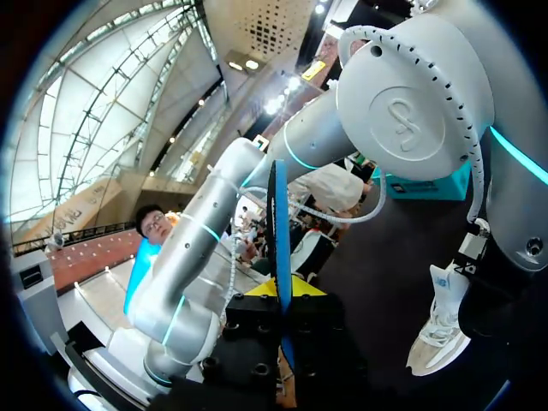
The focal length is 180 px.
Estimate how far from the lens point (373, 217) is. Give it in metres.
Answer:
0.726 metres
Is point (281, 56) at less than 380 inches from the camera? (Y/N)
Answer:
Y
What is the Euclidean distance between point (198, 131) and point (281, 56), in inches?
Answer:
159.5 inches
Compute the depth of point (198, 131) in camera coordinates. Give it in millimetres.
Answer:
5435 millimetres
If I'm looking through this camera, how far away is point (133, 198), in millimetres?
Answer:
4201 millimetres
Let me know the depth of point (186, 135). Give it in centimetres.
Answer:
508.5 centimetres
